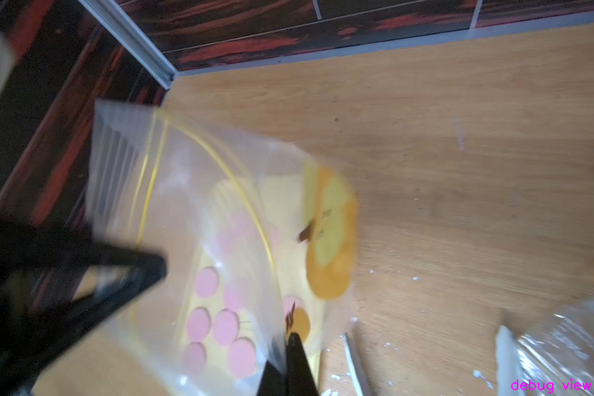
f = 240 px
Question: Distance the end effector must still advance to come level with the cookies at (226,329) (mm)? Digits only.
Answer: 166

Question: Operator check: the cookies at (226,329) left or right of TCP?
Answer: left

